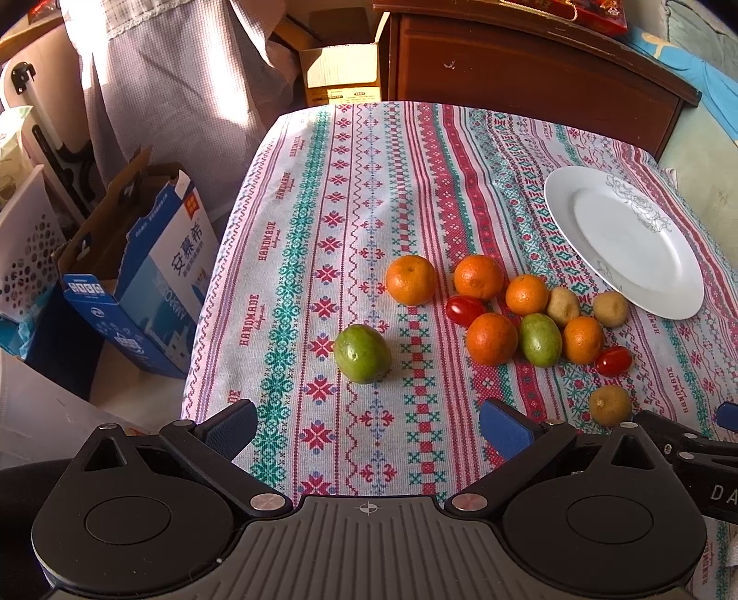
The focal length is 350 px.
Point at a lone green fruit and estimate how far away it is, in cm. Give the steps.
Pixel: (362, 354)
Edges: (343, 330), (380, 379)
Apparent size = √((380 − 343)² + (379 − 330)²) = 61 px
Real size ≈ 3.4 cm
Depth = focal length × real size / apparent size = 350 × 3.4 / 61 = 19.5 cm
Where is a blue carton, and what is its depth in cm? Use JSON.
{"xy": [152, 276], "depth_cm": 40.3}
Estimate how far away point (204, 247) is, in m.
0.53
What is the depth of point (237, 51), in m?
0.36
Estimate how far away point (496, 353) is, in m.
0.19
